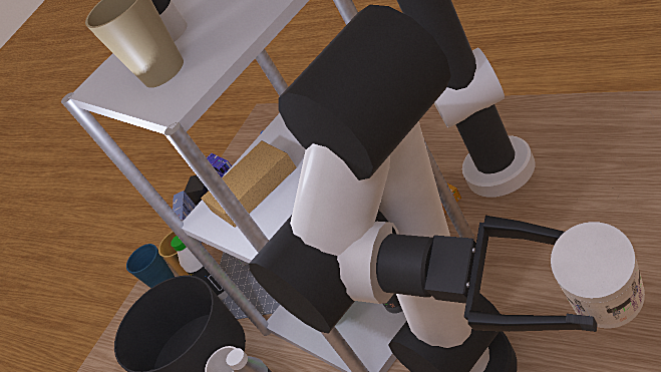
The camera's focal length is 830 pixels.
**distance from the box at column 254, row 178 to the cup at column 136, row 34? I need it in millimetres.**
324 mm

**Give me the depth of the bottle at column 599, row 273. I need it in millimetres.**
673 mm

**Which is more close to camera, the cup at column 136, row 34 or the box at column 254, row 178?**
The cup

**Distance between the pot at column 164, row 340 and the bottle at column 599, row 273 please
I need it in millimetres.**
1016 mm

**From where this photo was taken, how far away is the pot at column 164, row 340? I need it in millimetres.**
1517 mm

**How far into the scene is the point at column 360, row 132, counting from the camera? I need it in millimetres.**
699 mm

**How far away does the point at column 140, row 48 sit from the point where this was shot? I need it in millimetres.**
951 mm

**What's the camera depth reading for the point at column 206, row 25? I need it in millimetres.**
1048 mm

